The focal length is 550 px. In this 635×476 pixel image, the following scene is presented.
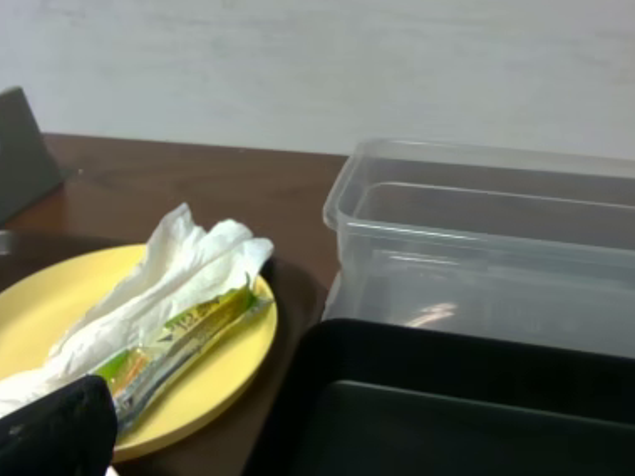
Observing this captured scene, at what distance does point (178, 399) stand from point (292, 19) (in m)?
0.406

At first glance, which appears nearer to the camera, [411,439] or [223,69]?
[411,439]

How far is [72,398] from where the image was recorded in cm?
9.0

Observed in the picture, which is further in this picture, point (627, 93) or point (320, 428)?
point (627, 93)

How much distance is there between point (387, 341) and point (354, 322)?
0.072 feet

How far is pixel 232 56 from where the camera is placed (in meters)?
0.596

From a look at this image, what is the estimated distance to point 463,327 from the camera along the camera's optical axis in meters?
0.344

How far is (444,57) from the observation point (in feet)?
1.803

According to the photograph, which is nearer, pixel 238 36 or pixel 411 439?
pixel 411 439

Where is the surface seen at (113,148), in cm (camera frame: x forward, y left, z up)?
(64.8, 23.2, 10.3)

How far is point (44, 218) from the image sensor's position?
0.512 meters

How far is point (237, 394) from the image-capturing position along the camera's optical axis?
304 mm

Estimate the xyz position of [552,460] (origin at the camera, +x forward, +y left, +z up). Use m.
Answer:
(0.274, -0.123, -0.116)

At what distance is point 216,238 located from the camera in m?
0.398

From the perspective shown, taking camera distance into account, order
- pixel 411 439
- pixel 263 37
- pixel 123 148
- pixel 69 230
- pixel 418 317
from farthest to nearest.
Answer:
1. pixel 123 148
2. pixel 263 37
3. pixel 69 230
4. pixel 418 317
5. pixel 411 439

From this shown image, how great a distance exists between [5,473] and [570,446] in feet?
0.926

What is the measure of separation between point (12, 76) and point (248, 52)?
0.943 ft

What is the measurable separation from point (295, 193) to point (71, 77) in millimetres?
310

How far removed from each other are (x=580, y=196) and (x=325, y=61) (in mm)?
316

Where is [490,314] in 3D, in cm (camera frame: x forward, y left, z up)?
(33.2, -10.9, -4.8)

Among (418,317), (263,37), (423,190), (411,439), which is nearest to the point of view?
(411,439)

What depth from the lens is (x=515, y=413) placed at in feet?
0.991

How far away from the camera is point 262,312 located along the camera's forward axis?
36.1 centimetres
